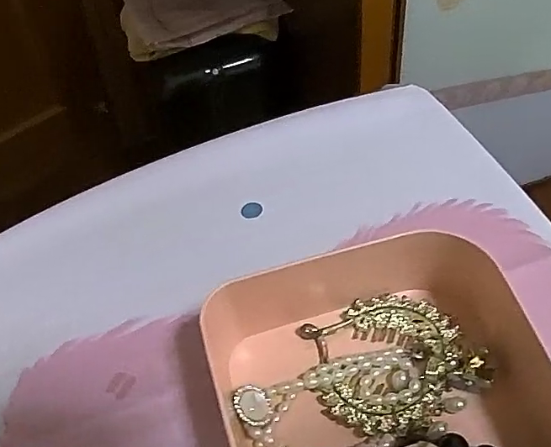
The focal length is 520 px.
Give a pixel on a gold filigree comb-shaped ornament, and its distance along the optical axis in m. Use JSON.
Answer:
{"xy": [407, 365], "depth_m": 0.223}

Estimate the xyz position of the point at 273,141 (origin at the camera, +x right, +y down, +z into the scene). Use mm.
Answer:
(-2, -55, 346)

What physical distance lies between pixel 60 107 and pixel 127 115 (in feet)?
0.604

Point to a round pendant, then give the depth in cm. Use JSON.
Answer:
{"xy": [253, 407], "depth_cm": 21.5}

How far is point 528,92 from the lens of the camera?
93.2 cm

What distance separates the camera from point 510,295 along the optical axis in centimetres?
19.9

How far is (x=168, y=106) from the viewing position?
0.965 metres

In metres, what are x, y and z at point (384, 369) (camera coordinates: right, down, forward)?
(0.049, 0.066, 0.225)

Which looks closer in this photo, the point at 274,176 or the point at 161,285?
the point at 161,285

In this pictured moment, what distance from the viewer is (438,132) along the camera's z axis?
0.340 metres

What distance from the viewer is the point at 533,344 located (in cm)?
18.4

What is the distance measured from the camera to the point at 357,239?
28.4cm

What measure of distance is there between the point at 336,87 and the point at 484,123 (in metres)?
0.331

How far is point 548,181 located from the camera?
47.54 inches

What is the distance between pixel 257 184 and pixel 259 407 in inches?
5.81

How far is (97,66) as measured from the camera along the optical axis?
49.03 inches

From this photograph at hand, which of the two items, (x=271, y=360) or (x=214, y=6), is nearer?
(x=271, y=360)

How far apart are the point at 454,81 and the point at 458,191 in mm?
629

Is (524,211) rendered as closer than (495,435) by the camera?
No
